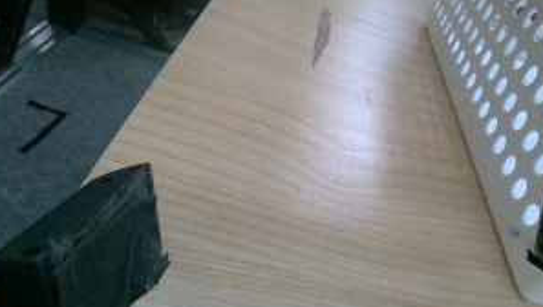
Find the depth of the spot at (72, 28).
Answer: 129 centimeters.
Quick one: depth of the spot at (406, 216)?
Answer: 17 centimeters.
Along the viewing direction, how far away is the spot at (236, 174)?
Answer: 16 centimeters.
